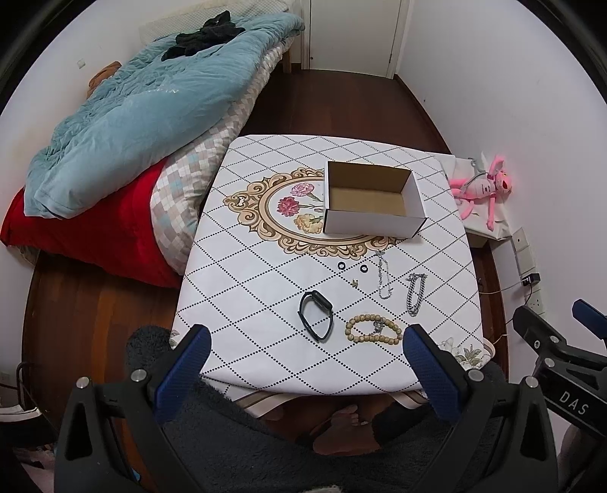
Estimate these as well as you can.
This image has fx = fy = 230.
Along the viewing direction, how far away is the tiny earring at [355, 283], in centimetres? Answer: 37.7
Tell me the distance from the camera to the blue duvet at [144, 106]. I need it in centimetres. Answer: 35.6
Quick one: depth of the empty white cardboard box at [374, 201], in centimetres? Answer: 44.9
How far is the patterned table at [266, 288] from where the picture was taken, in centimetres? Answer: 37.2
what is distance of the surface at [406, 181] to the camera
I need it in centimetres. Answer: 43.0
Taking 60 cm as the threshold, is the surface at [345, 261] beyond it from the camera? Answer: No
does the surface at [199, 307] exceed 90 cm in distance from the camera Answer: No
